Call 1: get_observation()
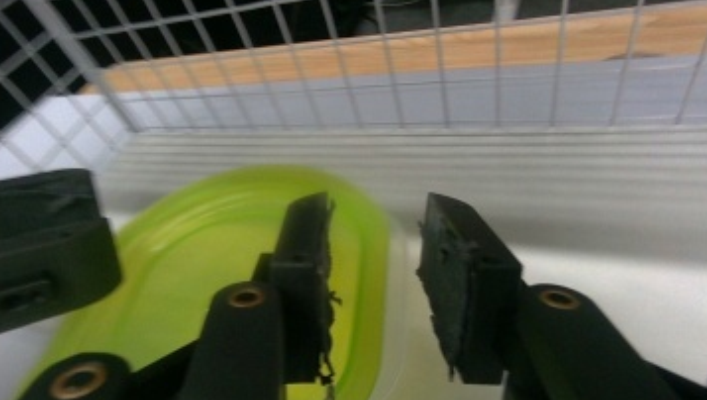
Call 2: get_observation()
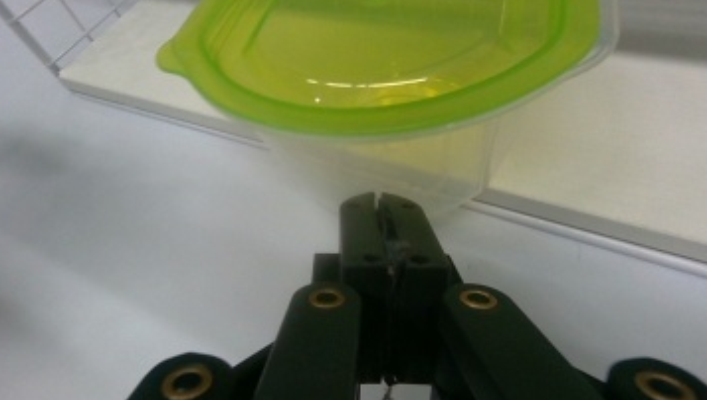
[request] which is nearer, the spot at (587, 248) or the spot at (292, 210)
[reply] The spot at (587, 248).
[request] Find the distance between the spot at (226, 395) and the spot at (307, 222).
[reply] Approx. 11.2cm.
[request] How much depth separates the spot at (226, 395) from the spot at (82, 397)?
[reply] Approx. 8.2cm.
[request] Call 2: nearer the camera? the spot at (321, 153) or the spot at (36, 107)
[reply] The spot at (321, 153).
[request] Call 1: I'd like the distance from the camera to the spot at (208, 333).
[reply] Approx. 6.0cm.
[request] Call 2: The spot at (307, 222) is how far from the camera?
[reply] Approx. 16.7cm.
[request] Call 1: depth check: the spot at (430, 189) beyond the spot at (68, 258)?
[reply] Yes.
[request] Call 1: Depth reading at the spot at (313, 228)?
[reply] Approx. 8.9cm.
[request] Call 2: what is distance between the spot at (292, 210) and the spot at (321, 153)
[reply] Approx. 2.6cm.
